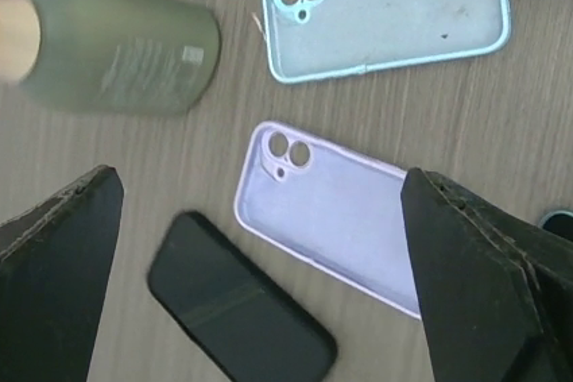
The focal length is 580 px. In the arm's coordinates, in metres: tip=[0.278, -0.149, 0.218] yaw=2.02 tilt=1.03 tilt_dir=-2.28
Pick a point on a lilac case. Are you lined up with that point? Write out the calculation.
Lilac case: pixel (330, 217)
Going straight down, the gripper lands at: (482, 153)
Error right in the image ≈ -0.092 m
Error up in the image ≈ -0.042 m
Image right, in the arm's axes = (cos(yaw), sin(yaw)) = (cos(2.02), sin(2.02)) = (-0.434, 0.901)
Image up, in the arm's axes = (-sin(yaw), cos(yaw)) = (-0.901, -0.434)
Move = error right × image right + error up × image up = -0.092 × (-0.434, 0.901) + (-0.042) × (-0.901, -0.434) = (0.078, -0.065) m
Goal = tip + move = (0.278, -0.149) + (0.078, -0.065) = (0.356, -0.214) m
Distance to move = √(0.078² + (-0.065)²) = 0.102 m
Lined up (within 0.02 m)? 0.102 ≥ 0.02, so no
